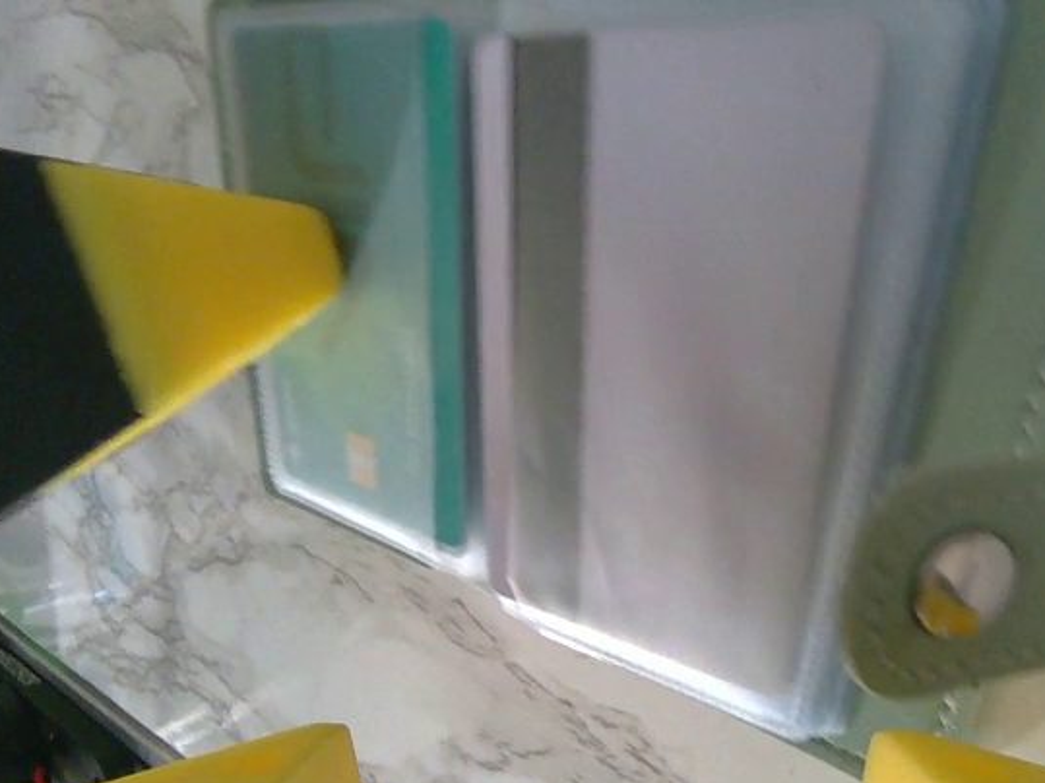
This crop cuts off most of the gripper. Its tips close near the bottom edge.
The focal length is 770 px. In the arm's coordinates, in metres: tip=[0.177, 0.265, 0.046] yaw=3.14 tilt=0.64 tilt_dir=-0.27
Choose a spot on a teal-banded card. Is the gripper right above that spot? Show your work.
Teal-banded card: at (365, 367)
Where the gripper would land: (718, 672)
Gap right in the image ≈ -0.069 m
Gap up in the image ≈ 0.041 m
Image right, in the arm's axes = (cos(yaw), sin(yaw)) = (cos(3.14), sin(3.14)) = (-1.000, 0.002)
Image up, in the arm's axes = (-sin(yaw), cos(yaw)) = (-0.002, -1.000)
Move = gap right × image right + gap up × image up = -0.069 × (-1.000, 0.002) + 0.041 × (-0.002, -1.000) = (0.069, -0.041) m
Target = tip + move = (0.177, 0.265) + (0.069, -0.041) = (0.246, 0.224) m
Distance to move = √(0.069² + (-0.041)²) = 0.080 m
Lined up (within 0.02 m)? 0.080 ≥ 0.02, so no
